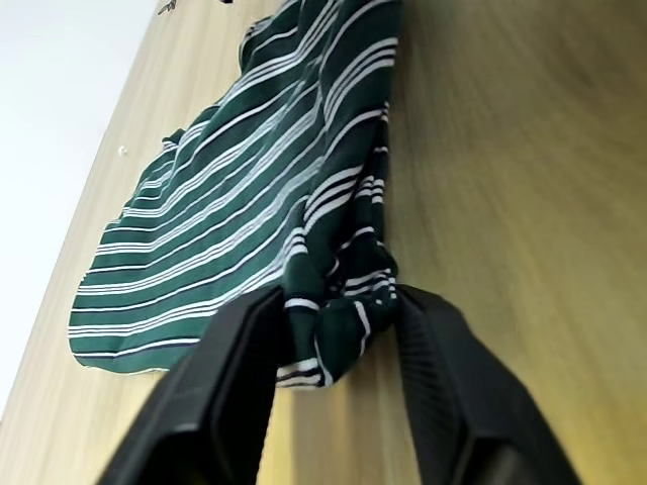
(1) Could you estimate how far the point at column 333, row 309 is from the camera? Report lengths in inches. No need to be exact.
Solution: 3 inches.
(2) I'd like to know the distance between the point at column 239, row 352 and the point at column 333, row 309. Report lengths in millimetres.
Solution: 30 millimetres.
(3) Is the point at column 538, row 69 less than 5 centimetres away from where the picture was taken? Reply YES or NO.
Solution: NO.
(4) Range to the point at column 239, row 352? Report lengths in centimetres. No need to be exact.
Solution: 7 centimetres.
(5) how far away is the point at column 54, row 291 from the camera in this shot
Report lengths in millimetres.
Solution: 403 millimetres.
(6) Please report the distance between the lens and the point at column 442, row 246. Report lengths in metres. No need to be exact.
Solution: 0.10 metres.
